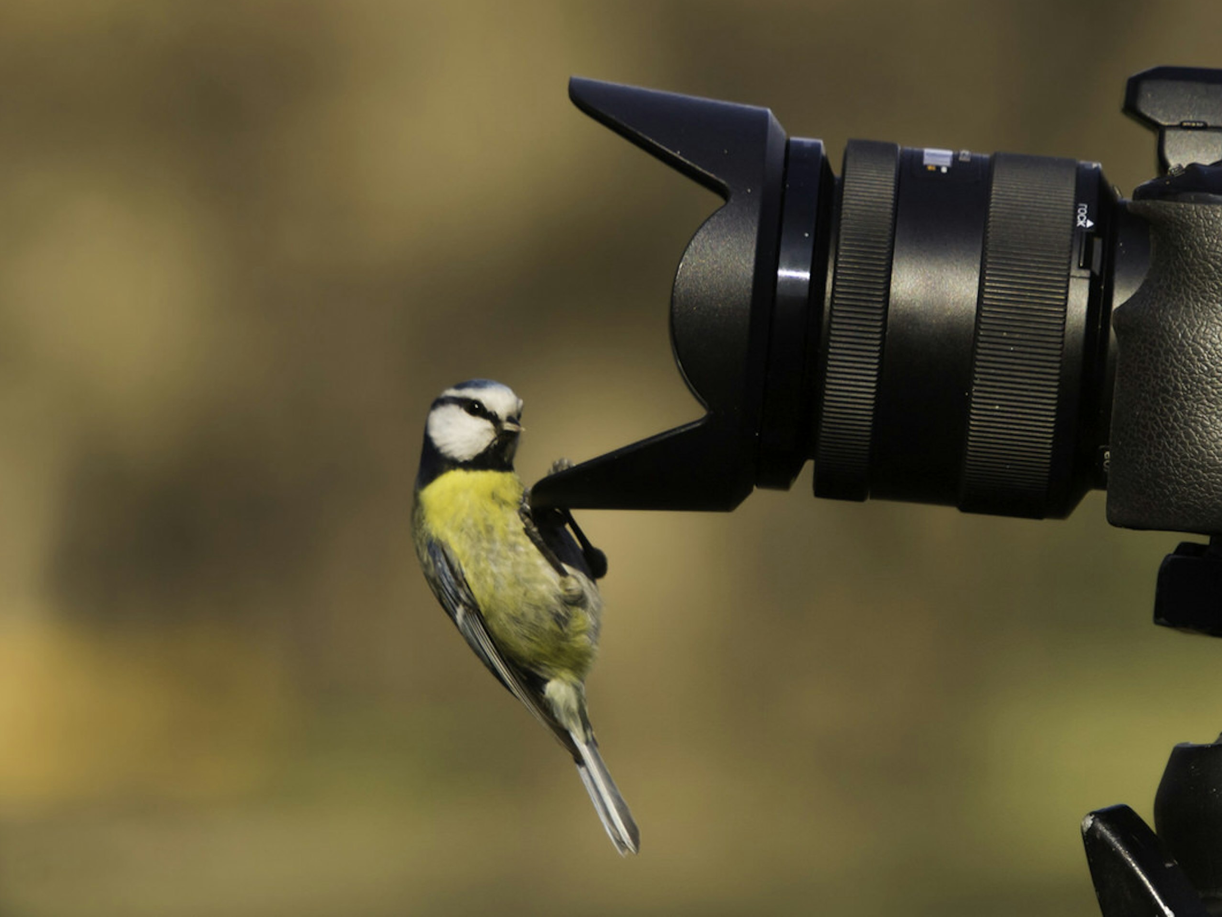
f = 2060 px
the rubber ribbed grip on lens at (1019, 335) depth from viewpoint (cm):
46.8
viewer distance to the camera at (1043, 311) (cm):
46.8
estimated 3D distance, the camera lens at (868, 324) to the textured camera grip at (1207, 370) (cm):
7.7
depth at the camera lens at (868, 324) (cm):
47.1
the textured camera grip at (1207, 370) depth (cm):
44.9
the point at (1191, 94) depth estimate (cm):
47.7
